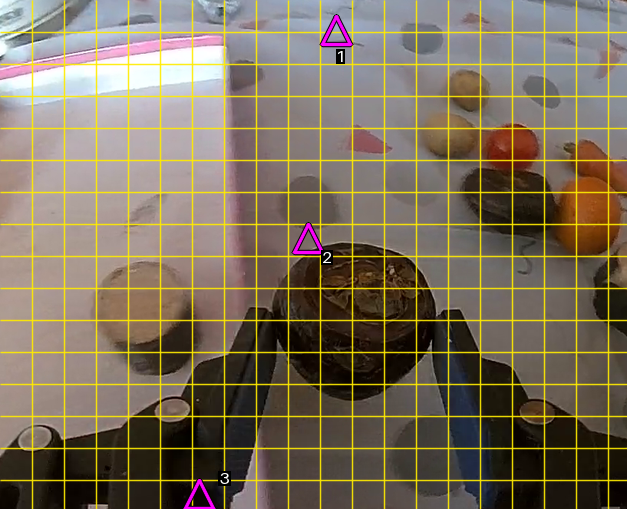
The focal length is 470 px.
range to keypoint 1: 30.4 centimetres
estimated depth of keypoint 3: 6.8 centimetres
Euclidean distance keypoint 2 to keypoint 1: 17.8 centimetres
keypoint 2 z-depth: 20.8 centimetres
